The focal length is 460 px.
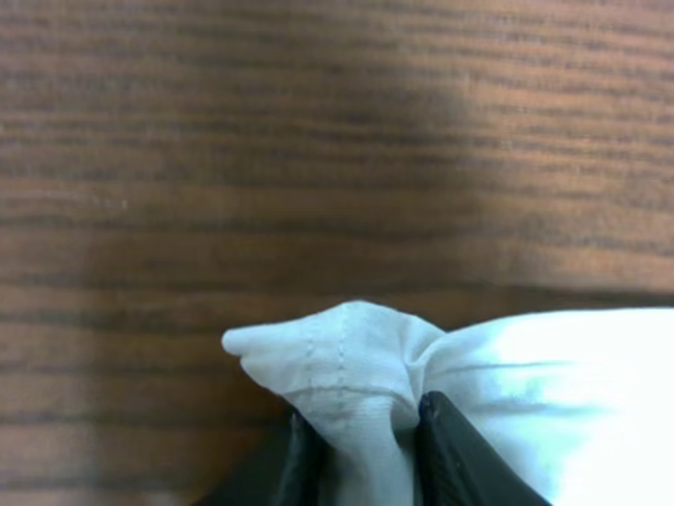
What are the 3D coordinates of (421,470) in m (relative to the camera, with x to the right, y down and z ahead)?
(0.017, 0.043, 0.088)

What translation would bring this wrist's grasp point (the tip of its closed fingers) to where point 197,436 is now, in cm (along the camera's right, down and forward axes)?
(-3.5, 0.4, 0.2)

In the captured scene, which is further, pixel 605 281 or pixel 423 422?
pixel 605 281

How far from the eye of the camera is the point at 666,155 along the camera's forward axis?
0.11 meters

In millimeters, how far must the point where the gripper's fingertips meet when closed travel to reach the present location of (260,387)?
23

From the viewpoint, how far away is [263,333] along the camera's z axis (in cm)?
9.6

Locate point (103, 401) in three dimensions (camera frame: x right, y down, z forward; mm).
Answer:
(-47, 30, 96)

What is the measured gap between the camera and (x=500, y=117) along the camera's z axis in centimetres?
10.6

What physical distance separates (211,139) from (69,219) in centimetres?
3.3

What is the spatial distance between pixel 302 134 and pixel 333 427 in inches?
2.42

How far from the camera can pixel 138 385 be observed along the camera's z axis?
9.6 centimetres

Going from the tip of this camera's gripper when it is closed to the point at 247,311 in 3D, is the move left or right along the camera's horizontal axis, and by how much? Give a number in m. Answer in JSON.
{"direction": "left", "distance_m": 0.025}

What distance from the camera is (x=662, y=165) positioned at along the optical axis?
0.11 m

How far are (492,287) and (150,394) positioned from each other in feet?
0.26

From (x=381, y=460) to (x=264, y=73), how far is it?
0.273 ft

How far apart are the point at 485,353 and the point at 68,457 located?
0.09 m

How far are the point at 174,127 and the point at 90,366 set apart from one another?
2.06 inches

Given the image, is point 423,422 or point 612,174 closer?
point 423,422

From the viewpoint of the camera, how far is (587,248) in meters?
0.11

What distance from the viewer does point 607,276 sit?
0.11 meters

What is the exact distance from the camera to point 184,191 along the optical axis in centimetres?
9.9

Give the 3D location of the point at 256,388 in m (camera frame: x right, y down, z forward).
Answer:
(-0.017, 0.029, 0.098)

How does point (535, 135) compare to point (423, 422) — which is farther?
point (535, 135)

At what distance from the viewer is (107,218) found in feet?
0.32
